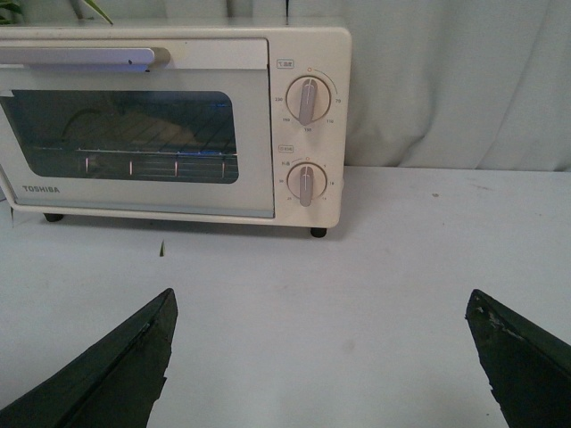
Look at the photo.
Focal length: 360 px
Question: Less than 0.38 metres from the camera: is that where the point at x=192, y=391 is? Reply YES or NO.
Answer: YES

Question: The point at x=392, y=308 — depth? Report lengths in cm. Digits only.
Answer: 30.3

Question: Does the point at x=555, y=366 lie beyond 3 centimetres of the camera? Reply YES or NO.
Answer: YES

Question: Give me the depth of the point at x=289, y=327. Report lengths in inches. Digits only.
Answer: 11.2

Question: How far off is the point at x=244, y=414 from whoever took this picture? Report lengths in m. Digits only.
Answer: 0.224

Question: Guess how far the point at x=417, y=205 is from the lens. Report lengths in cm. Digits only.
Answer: 45.2

